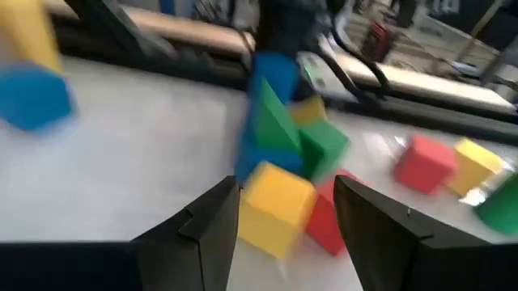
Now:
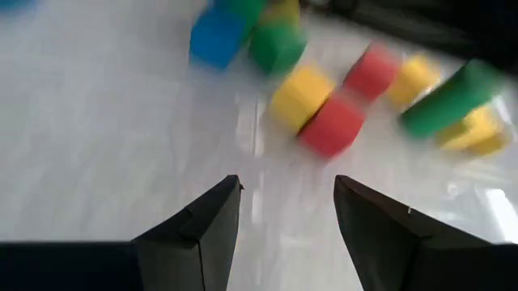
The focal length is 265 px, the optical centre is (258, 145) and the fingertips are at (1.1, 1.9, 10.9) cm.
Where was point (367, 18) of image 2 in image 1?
[400, 111]
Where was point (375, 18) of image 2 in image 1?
[409, 111]
